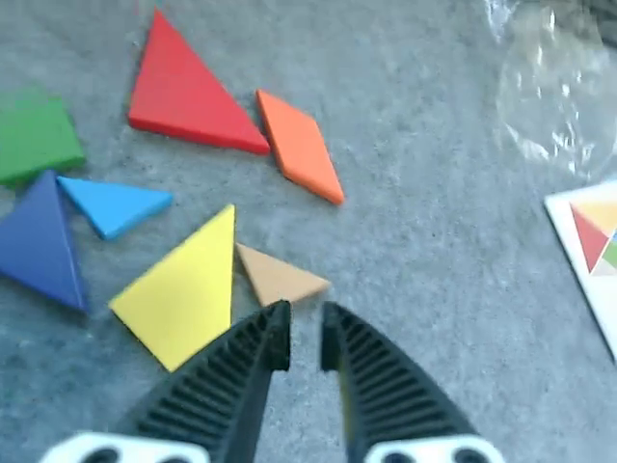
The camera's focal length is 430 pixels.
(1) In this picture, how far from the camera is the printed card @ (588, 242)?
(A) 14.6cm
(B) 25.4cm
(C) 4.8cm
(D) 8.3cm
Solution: (B) 25.4cm
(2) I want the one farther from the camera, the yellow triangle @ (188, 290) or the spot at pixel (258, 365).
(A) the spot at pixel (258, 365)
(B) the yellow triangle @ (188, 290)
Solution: (B) the yellow triangle @ (188, 290)
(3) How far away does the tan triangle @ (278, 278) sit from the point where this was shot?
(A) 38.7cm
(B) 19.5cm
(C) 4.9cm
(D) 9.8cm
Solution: (B) 19.5cm
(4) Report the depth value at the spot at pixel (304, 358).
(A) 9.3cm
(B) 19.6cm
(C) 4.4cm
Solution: (B) 19.6cm
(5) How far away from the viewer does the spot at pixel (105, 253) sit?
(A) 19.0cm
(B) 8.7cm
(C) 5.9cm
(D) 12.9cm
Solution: (A) 19.0cm
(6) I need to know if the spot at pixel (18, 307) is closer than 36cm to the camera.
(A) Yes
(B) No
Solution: (A) Yes
